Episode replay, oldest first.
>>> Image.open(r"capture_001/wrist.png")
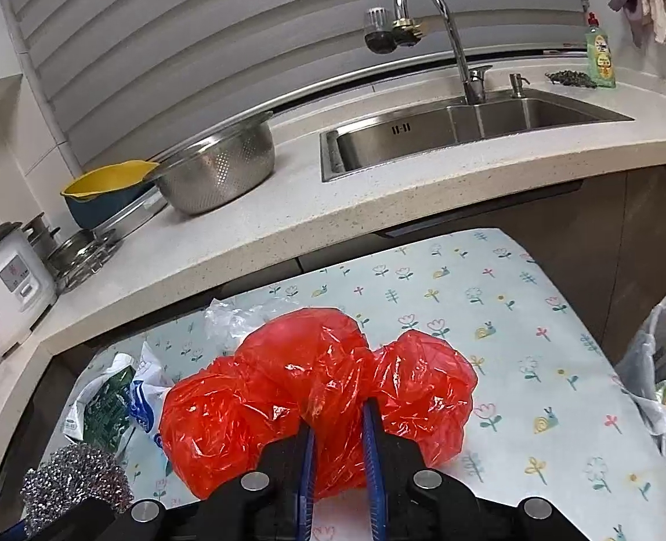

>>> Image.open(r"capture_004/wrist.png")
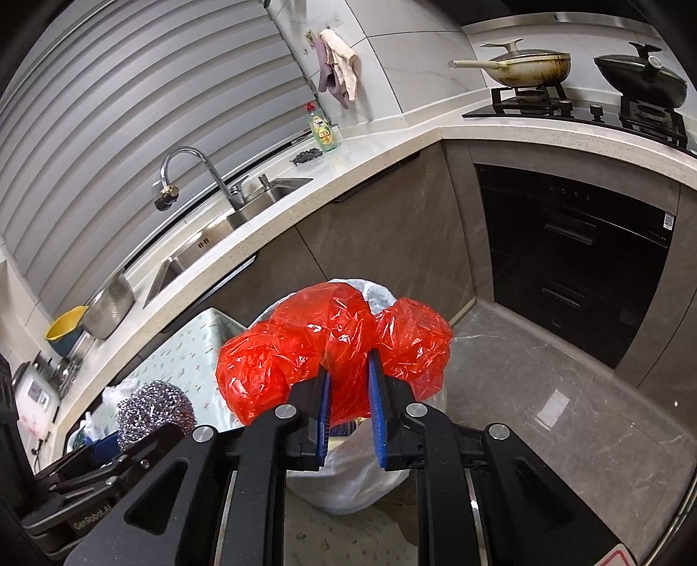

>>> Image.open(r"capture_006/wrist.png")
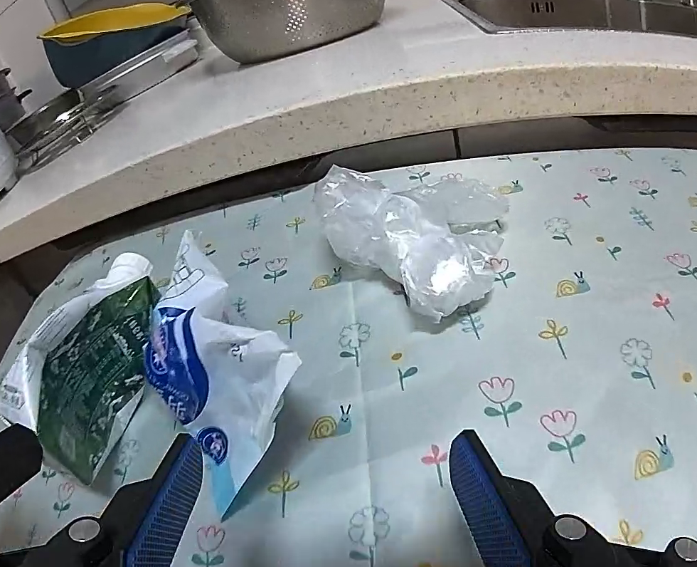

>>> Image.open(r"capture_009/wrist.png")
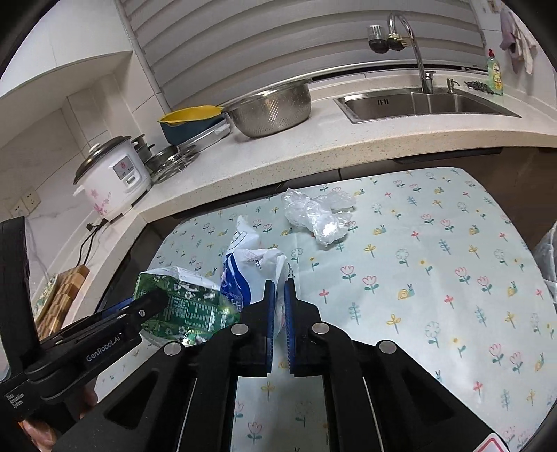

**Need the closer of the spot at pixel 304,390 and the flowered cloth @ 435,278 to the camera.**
The spot at pixel 304,390

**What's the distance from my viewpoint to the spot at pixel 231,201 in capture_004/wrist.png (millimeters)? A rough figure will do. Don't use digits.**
Eight hundred seventy-five millimetres

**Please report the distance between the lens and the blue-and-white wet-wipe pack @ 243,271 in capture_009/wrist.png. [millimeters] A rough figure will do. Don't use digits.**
One hundred thirty-nine millimetres

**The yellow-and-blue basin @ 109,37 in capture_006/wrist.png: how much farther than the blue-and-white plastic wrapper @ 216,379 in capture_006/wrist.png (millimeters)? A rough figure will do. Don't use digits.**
Three hundred seventy-four millimetres

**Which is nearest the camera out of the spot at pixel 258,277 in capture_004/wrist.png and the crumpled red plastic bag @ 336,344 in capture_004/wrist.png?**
The crumpled red plastic bag @ 336,344 in capture_004/wrist.png

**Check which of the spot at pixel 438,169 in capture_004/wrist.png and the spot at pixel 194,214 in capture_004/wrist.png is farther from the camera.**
The spot at pixel 194,214 in capture_004/wrist.png

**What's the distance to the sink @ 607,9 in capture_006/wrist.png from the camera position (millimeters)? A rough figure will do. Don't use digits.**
Five hundred seventy-six millimetres

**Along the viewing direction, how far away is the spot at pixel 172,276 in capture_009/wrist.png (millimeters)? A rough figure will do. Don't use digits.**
One hundred seventy-five millimetres

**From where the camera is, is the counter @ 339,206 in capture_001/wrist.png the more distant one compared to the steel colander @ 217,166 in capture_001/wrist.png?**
No

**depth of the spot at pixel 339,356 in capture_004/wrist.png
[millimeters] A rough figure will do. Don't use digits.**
One hundred five millimetres

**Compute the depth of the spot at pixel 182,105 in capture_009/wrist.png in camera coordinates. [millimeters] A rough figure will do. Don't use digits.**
Eight hundred twenty-nine millimetres

